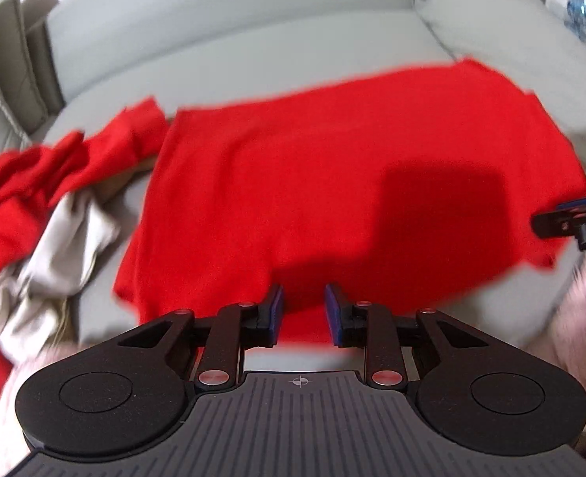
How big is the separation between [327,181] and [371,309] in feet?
0.379

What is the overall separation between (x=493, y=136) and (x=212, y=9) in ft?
1.786

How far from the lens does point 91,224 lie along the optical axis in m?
0.192

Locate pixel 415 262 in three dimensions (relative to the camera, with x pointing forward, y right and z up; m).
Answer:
(0.163, 0.073, -0.015)

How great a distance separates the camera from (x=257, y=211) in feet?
0.624

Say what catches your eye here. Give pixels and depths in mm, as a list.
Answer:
- flat-spread bright red cloth garment [337,166]: 200 mm
- pale grey upholstered sofa seat [235,68]: 347 mm

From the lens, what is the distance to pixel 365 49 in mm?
324

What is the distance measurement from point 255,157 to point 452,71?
23.2 centimetres

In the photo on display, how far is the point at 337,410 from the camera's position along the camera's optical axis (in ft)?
0.173

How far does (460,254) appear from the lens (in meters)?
0.164

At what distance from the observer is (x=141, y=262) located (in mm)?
170

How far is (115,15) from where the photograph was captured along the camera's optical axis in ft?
1.300

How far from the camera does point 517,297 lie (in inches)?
6.23

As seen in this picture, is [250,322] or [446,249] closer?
[250,322]

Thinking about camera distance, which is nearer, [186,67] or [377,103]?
[377,103]

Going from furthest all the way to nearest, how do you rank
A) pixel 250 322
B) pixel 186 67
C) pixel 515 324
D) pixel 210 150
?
1. pixel 186 67
2. pixel 210 150
3. pixel 515 324
4. pixel 250 322

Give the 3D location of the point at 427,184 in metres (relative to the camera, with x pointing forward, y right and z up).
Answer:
(0.184, 0.092, 0.036)

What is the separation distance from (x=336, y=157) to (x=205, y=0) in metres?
0.500
